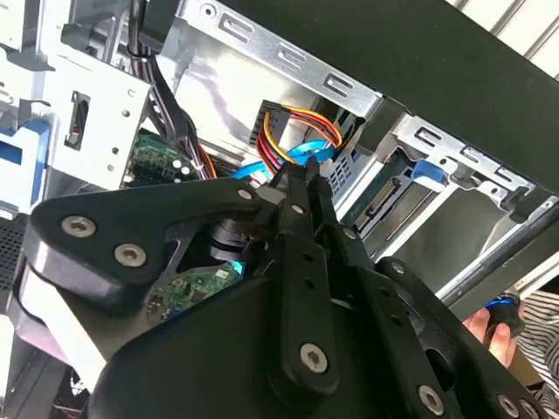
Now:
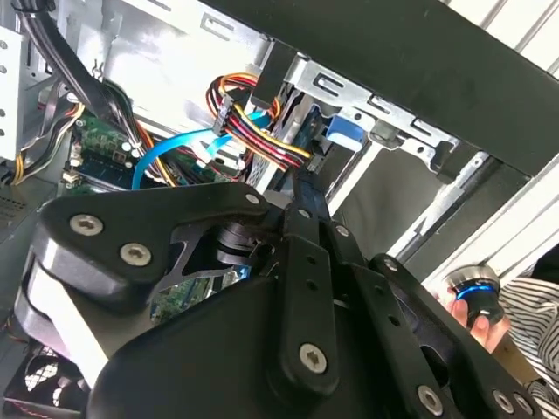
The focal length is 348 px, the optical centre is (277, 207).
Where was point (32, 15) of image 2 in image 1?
[144, 59]
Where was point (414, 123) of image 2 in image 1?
[498, 171]
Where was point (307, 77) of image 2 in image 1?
[409, 129]
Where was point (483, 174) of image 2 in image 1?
[552, 214]
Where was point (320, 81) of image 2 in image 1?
[421, 134]
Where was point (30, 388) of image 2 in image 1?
[74, 396]
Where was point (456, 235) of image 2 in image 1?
[520, 268]
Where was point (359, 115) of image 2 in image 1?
[444, 160]
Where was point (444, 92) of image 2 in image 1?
[533, 146]
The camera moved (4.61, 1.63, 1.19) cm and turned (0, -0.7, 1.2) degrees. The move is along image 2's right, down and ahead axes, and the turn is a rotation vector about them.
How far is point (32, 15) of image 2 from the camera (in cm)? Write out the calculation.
Same point in image 1: (144, 59)
Lens distortion: small
Without the rotation = (144, 59) rotated by (0, 0.7, -1.2) degrees = (146, 62)
Shift in x = 146 − 32 = 114 px
Pixels from centre = 146 − 277 = -131 px
Depth = (focal length × move right − pixels from centre × move ahead) / shift = (348 × 4.61 − (-131) × 1.19) / 114 = (1604.28 − (-155.89)) / 114 = 1760.17 / 114 = 15.4 cm
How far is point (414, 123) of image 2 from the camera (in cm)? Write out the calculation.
Same point in image 1: (498, 171)
Lens distortion: small
Without the rotation = (498, 171) rotated by (0, 0.7, -1.2) degrees = (503, 166)
Shift in x = 503 − 414 = 89 px
Pixels from centre = 503 − 277 = 226 px
Depth = (focal length × move right − pixels from centre × move ahead) / shift = (348 × 4.61 − 226 × 1.19) / 89 = (1604.28 − 268.94) / 89 = 1335.34 / 89 = 15.0 cm
